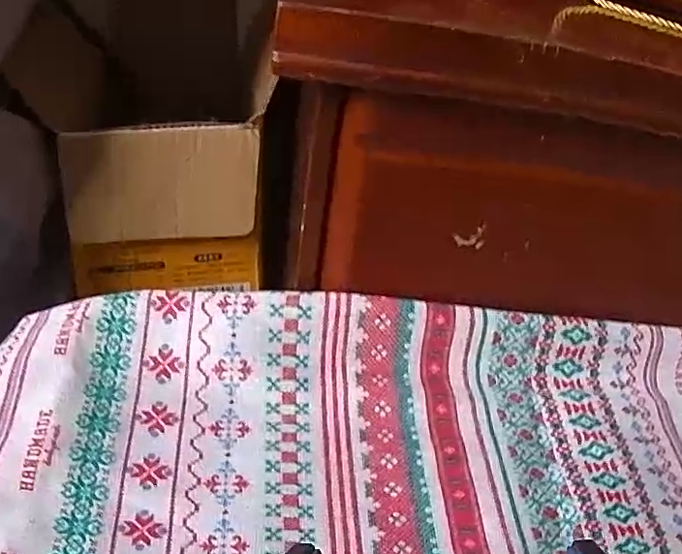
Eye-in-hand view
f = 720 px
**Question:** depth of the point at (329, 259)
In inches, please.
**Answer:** It's roughly 13.2 inches from the lens.

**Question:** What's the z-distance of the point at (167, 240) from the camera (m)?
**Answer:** 0.448 metres or so.

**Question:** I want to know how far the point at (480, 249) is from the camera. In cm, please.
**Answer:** About 32.8 centimetres from the camera.

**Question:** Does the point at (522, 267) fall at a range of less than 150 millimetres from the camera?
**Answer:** No.

